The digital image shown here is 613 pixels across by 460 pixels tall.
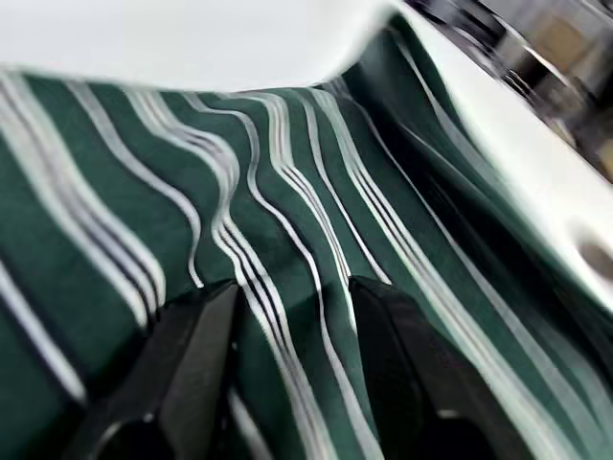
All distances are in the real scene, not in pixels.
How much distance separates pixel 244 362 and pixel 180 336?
0.03m

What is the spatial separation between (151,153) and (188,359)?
0.08m

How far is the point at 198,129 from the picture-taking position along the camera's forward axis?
0.12 meters

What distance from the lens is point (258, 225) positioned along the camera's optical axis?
10.9cm

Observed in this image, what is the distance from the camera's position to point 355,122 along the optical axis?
0.18 m

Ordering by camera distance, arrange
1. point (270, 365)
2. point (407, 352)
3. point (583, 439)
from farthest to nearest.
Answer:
point (583, 439) > point (270, 365) > point (407, 352)

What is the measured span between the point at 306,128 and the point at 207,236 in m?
0.09

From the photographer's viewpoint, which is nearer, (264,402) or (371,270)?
(264,402)

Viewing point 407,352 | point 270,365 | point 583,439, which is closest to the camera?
point 407,352

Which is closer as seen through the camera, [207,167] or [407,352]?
[407,352]

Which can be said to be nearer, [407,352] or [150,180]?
[407,352]

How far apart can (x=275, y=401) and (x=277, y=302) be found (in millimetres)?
30

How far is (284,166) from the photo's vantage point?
0.425 ft

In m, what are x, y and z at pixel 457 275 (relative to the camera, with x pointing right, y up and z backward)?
(0.078, -0.011, -0.147)

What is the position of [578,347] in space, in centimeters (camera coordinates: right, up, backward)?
(13.7, -4.6, -14.3)

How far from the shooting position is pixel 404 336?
0.06 m

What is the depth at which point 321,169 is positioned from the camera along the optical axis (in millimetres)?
143

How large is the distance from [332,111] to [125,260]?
142 millimetres

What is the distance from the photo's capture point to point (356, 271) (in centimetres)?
12.1

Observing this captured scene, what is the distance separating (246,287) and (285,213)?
3.5 centimetres

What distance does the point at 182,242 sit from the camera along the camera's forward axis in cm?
9.3

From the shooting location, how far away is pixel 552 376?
13.4 cm

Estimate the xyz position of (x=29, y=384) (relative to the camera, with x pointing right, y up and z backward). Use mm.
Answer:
(-66, -32, -69)
